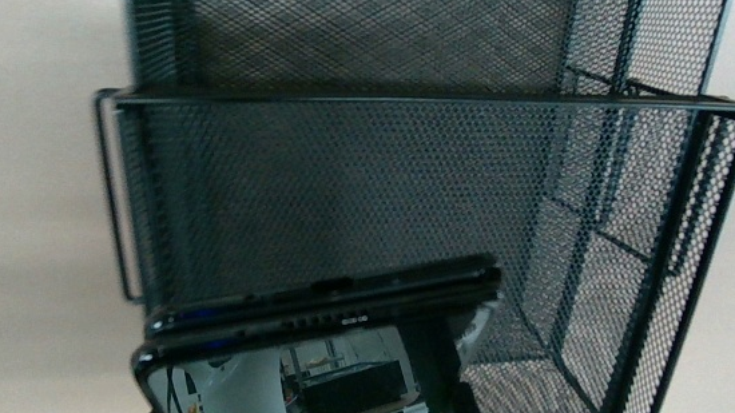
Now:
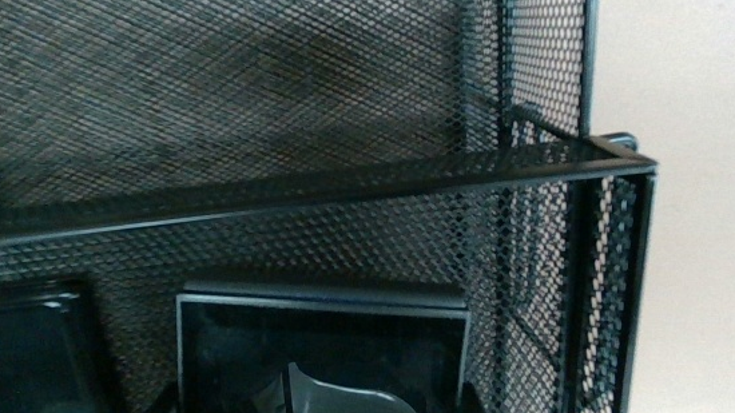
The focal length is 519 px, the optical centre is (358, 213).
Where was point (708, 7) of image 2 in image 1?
out of view
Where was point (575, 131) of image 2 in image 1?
[694, 92]
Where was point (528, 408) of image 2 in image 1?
[606, 295]
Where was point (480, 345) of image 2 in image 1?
[550, 265]
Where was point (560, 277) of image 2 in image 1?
[663, 189]
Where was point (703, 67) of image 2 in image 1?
[725, 76]
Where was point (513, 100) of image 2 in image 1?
[627, 75]
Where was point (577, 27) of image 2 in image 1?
[708, 25]
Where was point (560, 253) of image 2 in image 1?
[667, 172]
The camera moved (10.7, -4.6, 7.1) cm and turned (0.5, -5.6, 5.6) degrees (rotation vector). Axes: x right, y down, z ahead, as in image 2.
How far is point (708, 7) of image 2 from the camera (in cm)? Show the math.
Match in image 1: out of view, so can't triangulate
Depth ≈ 26.7 cm
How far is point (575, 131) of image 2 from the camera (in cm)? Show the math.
Match in image 1: (694, 92)
Lens distortion: small
With the camera's turn undone = (694, 92) rotated by (-0.5, 5.6, -5.6) degrees = (755, 51)
Parallax in x = 755 − 575 = 180 px
Pixels from centre = 755 − 358 = 397 px
Depth = (focal length × move right − pixels from centre × move ahead) / parallax = (519 × 10.7 − 397 × 7.1) / 180 = (5553.3 − 2818.7) / 180 = 2734.6 / 180 = 15.2 cm
